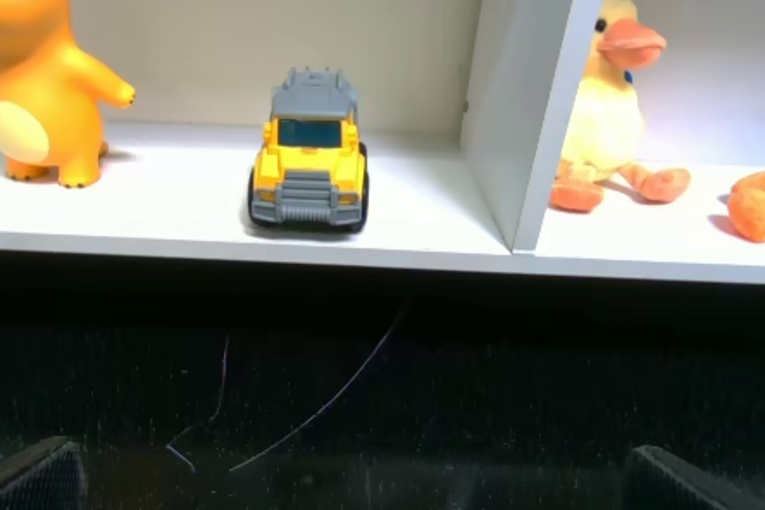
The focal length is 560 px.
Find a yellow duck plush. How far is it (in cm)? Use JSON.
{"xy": [607, 118], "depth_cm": 33.9}
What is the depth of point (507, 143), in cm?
30.8
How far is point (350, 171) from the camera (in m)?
0.276
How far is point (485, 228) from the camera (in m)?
0.314
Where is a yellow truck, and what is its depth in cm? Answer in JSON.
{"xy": [307, 180], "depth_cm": 27.1}
